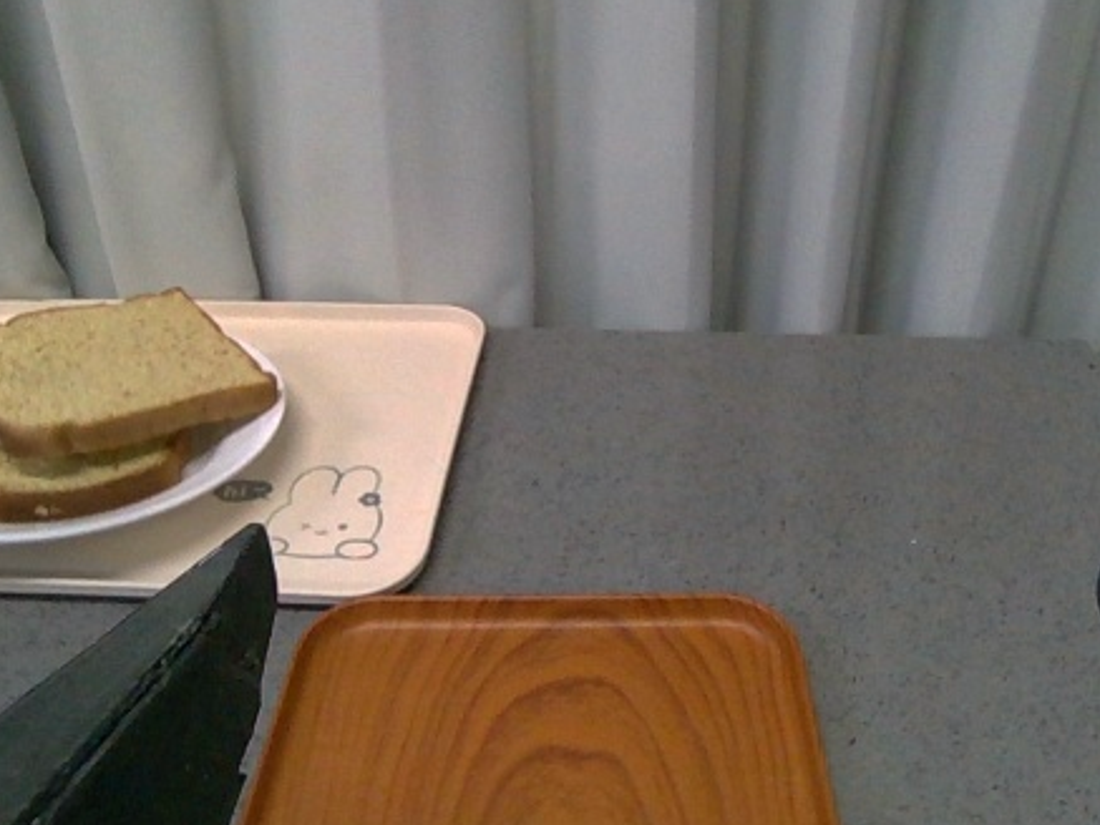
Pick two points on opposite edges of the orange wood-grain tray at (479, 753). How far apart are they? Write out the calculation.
Real size ~ 21.9 cm
Edge pixels: (263, 755), (821, 755)
Apparent size = 821 - 263 = 558 px
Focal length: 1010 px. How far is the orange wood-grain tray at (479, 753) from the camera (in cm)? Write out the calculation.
Distance from the camera = focal length * real size / apparent size = 1010 * 21.9 / 558 = 39.6 cm
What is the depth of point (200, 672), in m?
0.082
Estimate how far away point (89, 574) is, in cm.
47.7
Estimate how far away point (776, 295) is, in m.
0.684
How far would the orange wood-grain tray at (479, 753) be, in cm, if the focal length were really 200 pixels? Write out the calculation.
Distance from the camera = focal length * real size / apparent size = 200 * 21.9 / 558 = 7.8 cm
